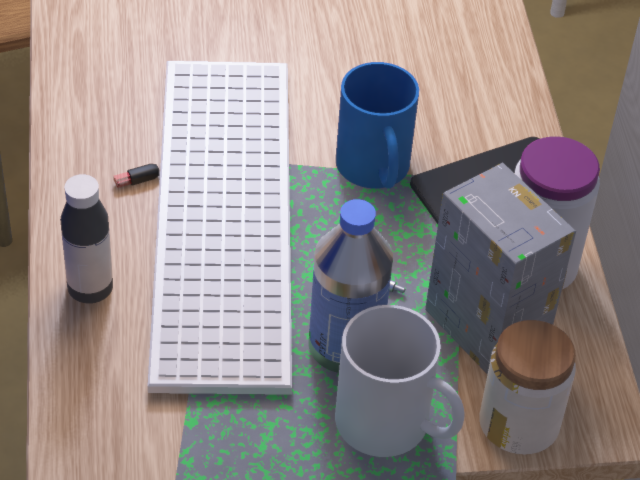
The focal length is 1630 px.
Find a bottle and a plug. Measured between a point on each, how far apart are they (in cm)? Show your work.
Bottle: at (347, 279), depth: about 140.7 cm
Plug: at (137, 175), depth: about 164.1 cm
Offset in the image plane: about 22.9 cm
Depth offset = 164.1 - 140.7 = 23.4 cm
Distance = sqrt(offset in the image plane^2 + depth offset^2) = sqrt(22.9^2 + 23.4^2) = 32.7 cm
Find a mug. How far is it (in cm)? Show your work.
Location: (390, 403)
Opposite edges: (365, 310), (410, 449)
Apparent size = sqrt((410 - 365)^2 + (449 - 310)^2) = 146 px
True size: about 13.5 cm
Distance = focal length * true size / apparent size = 1630 * 13.5 / 146 = 150.7 cm
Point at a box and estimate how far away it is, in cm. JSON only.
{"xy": [495, 260], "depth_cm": 140.9}
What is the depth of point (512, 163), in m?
1.682
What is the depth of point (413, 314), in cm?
141.2
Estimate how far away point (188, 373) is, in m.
1.472
